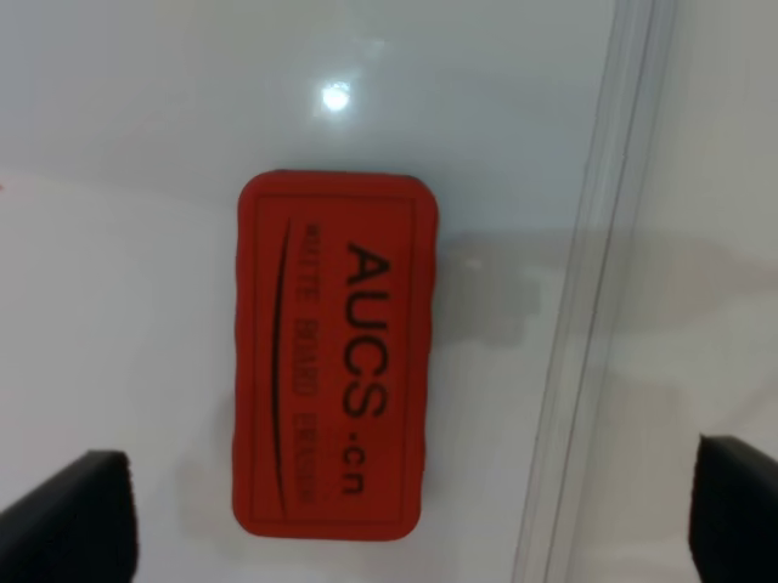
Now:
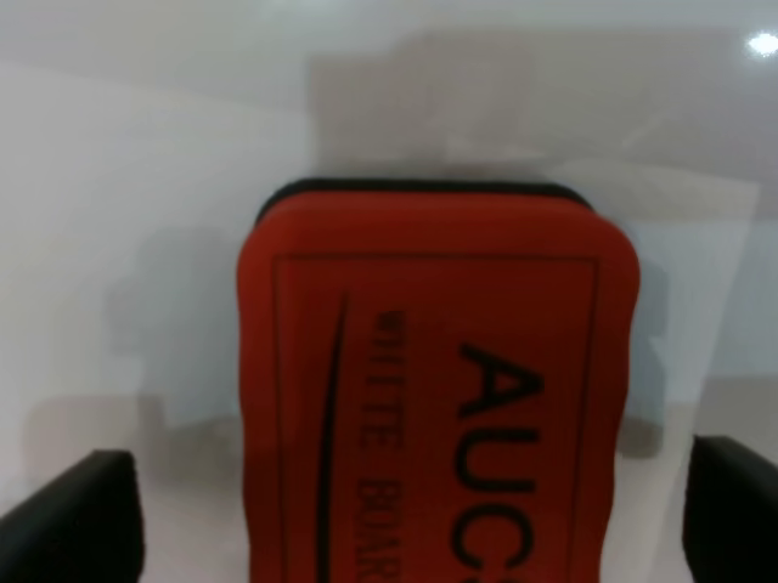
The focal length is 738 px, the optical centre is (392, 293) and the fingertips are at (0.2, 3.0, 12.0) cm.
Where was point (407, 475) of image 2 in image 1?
[321, 317]
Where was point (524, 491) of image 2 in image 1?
[382, 328]
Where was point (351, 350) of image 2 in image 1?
[292, 245]
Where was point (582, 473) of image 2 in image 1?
[410, 317]
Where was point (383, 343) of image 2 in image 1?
[308, 242]
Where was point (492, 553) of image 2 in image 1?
[366, 366]
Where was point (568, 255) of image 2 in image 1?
[398, 195]
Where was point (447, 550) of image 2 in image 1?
[342, 363]
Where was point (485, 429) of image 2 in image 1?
[361, 291]
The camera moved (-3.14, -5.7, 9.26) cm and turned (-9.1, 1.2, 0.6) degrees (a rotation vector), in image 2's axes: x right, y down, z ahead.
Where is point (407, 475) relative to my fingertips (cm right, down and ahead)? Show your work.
In image 1: (321, 317)
Lens distortion: small
Without the rotation = (321, 317) rotated by (9.1, -1.2, -0.6) degrees = (304, 200)
Disparity in y = 200 - 475 = -275 px
Pixels from centre = 200 - 293 = -93 px
Depth = (focal length × move down - pixels from centre × move ahead) / disparity = (738 × (-5.7) - (-93) × 9.26) / (-275) = (-4206.6 - (-861.18)) / (-275) = -3345.42 / (-275) = 12.2 cm
Right of the camera = (x - centre x) × depth / focal length = (407 - 392) × 12.2 / 738 = 0.2 cm
Down from the camera = (y - centre y) × depth / focal length = (475 - 293) × 12.2 / 738 = 3.0 cm
Offset = (right, down, depth) - fingertips = (0.2, 3.0, 12.2) - (0.2, 3.0, 12.0) = (0.0, 0.0, 0.2) cm
Between the fingers? yes
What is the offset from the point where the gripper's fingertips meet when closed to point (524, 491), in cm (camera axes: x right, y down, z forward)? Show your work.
In image 1: (382, 328)
Lens distortion: small
Without the rotation = (382, 328) rotated by (9.1, -1.2, -0.6) degrees = (366, 211)
Disparity in y = 211 - 491 = -280 px
Pixels from centre = 211 - 293 = -82 px
Depth = (focal length × move down - pixels from centre × move ahead) / disparity = (738 × (-5.7) - (-82) × 9.26) / (-280) = (-4206.6 - (-759.32)) / (-280) = -3447.28 / (-280) = 12.3 cm
Right of the camera = (x - centre x) × depth / focal length = (524 - 392) × 12.3 / 738 = 2.2 cm
Down from the camera = (y - centre y) × depth / focal length = (491 - 293) × 12.3 / 738 = 3.3 cm
Offset = (right, down, depth) - fingertips = (2.2, 3.3, 12.3) - (0.2, 3.0, 12.0) = (2.0, 0.3, 0.3) cm
Between the fingers? yes
